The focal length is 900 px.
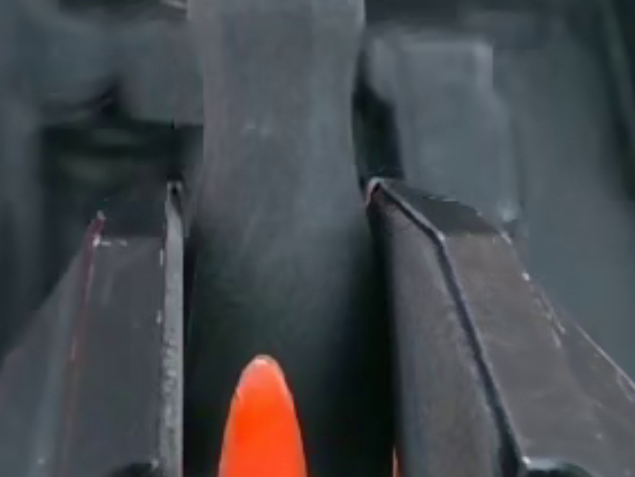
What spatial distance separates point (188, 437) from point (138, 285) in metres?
0.018

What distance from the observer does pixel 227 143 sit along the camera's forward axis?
0.089 meters

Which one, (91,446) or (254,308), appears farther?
(254,308)

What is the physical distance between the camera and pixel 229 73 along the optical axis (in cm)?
9.1

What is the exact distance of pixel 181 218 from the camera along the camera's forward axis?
0.089 metres

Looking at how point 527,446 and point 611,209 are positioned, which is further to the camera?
point 611,209

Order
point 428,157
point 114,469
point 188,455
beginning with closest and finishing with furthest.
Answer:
point 114,469
point 188,455
point 428,157

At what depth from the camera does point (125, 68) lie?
14.8cm

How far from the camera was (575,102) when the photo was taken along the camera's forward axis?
0.167 meters

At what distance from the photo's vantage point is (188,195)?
0.094 meters

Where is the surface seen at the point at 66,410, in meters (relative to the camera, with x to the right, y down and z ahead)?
(-0.017, 0.012, 0.060)

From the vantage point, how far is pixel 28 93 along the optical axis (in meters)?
0.144

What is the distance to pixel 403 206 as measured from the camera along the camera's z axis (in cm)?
8.8

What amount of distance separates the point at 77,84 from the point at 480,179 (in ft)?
0.228

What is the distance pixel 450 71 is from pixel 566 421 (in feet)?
0.347

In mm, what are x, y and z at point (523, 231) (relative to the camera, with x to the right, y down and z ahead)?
(35, -1, 160)

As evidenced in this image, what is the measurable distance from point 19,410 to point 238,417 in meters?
0.025

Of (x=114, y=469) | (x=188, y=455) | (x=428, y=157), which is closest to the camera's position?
(x=114, y=469)

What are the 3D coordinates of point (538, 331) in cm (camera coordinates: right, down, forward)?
(1.6, 0.7, 6.9)

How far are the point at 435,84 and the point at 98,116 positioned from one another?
59 millimetres

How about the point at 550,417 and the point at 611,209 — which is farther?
the point at 611,209

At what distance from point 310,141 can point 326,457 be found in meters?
0.030

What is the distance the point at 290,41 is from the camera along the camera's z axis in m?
0.091
